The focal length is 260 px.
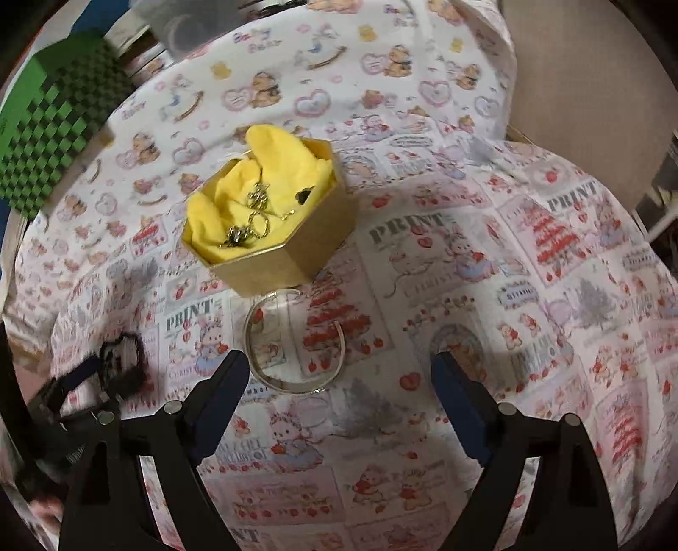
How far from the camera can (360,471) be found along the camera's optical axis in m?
0.110

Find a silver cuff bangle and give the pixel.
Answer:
(293, 343)

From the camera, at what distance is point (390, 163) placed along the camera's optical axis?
0.658 feet

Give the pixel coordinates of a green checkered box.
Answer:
(55, 140)

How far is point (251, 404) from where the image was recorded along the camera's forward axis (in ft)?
0.433

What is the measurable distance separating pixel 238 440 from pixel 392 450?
87 millimetres

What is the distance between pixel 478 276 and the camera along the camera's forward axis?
13.5cm

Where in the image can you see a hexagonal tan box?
[276, 242]

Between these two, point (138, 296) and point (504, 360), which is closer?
point (504, 360)

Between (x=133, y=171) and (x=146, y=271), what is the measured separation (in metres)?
0.112

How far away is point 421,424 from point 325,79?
0.904 feet

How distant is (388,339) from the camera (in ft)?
0.436

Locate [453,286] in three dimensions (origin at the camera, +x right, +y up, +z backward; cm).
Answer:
(6.4, -0.2, -13.5)

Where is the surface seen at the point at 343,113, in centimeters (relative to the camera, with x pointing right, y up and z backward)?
(0.6, 17.1, -22.2)

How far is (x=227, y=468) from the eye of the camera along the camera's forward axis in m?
0.119

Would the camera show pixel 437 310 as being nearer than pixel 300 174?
Yes

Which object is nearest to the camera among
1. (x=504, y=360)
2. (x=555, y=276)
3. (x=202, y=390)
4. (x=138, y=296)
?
(x=202, y=390)

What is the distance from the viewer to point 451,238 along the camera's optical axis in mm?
152

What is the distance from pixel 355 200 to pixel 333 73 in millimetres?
135

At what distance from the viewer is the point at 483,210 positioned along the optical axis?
16.9 centimetres
